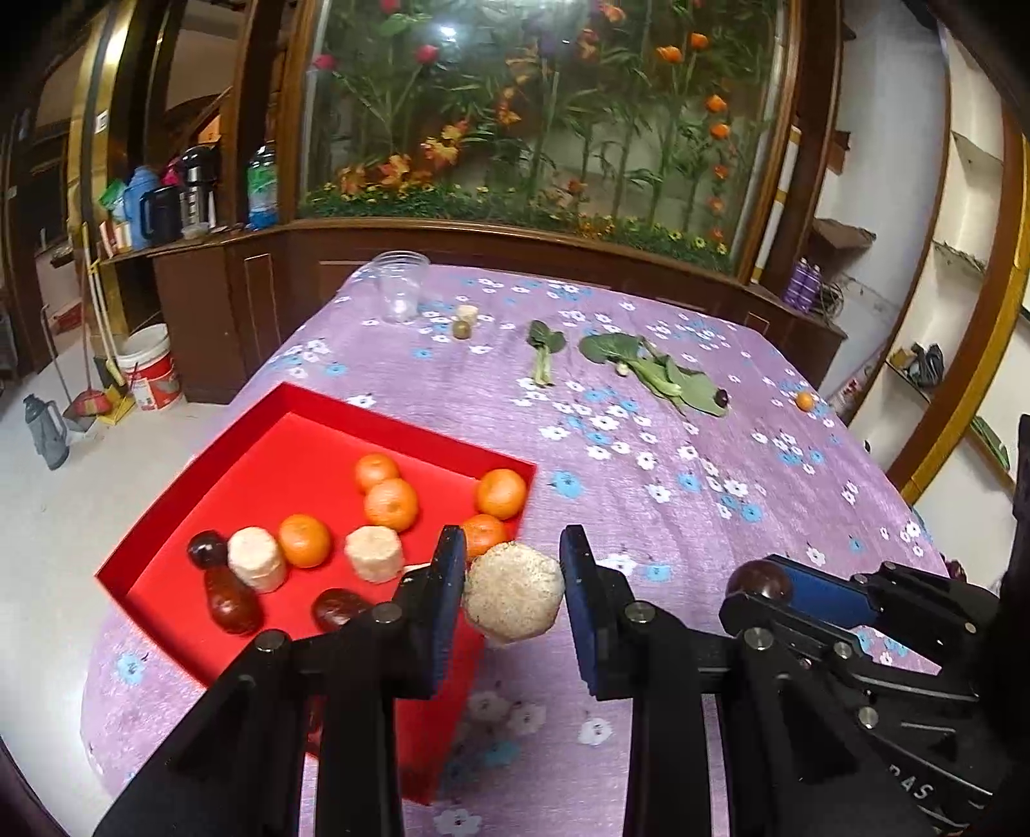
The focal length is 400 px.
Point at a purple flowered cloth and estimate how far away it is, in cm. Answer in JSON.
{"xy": [674, 498], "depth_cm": 32.9}
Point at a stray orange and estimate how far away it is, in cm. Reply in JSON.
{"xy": [391, 504], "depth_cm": 24.0}
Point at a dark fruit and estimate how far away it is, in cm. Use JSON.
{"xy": [234, 606], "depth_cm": 16.1}
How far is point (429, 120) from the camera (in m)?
1.007
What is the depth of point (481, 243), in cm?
124.1
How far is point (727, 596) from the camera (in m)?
0.116
